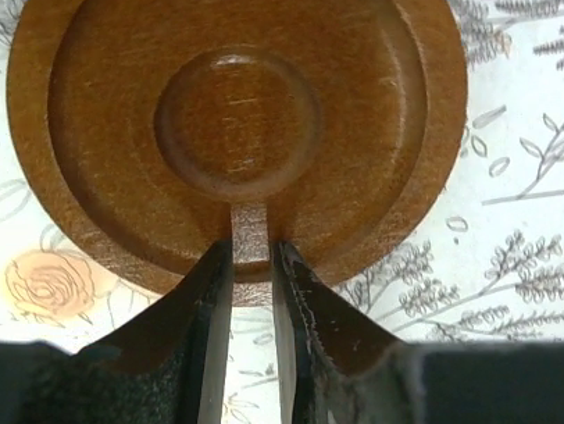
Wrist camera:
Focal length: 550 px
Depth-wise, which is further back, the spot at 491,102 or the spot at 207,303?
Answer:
Looks like the spot at 491,102.
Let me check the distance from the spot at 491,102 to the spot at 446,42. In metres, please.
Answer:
Straight line: 0.030 m.
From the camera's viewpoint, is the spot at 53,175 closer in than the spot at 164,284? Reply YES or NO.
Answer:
YES
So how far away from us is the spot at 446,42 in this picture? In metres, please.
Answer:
Looks like 0.123 m.
